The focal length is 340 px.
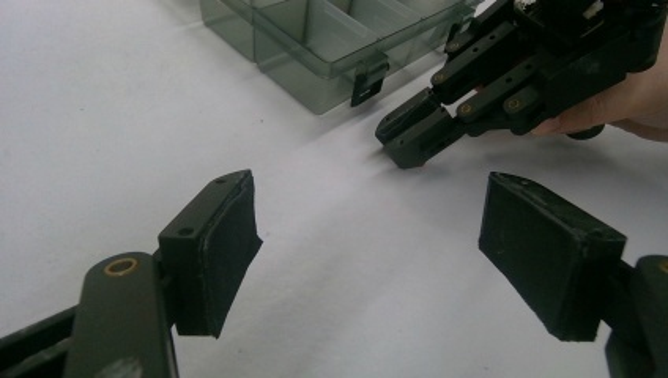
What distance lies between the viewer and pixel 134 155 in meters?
0.179

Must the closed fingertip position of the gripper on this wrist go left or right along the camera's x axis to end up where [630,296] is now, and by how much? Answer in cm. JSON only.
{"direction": "right", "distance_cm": 4.5}

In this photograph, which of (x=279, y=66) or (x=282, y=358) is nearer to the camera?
(x=282, y=358)

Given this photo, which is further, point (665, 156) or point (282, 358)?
point (665, 156)

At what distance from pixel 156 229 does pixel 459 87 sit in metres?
0.180

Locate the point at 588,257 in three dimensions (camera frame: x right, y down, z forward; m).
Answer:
(0.050, 0.014, 0.067)

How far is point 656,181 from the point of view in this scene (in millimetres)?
246

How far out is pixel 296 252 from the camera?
0.164 meters

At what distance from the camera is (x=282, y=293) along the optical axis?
5.96 inches

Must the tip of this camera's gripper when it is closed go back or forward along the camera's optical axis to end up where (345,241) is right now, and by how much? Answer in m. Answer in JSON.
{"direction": "forward", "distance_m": 0.060}

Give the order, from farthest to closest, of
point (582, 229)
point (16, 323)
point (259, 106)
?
point (259, 106) > point (16, 323) > point (582, 229)

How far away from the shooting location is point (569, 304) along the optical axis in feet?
0.233

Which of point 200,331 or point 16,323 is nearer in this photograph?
point 200,331

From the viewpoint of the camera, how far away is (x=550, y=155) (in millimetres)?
241

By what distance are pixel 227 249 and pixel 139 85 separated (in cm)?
17.6

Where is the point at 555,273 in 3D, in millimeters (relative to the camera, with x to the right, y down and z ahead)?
(48, 18, 74)

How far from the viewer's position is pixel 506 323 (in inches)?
6.40

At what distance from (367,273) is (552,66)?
129 millimetres

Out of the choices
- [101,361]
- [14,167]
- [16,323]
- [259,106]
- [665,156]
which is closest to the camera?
[101,361]

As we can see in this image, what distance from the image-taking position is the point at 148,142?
185 mm

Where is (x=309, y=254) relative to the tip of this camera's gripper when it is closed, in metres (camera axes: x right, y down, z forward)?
(-0.022, 0.029, 0.053)

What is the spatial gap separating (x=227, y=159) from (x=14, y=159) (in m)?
0.099

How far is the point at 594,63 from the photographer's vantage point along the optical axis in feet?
0.493

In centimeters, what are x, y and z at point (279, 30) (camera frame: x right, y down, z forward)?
(-3.1, -9.1, 19.5)

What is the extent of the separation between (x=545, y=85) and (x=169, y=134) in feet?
0.635

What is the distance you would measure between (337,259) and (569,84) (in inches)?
5.29

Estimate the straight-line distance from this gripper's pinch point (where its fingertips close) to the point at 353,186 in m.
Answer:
0.081
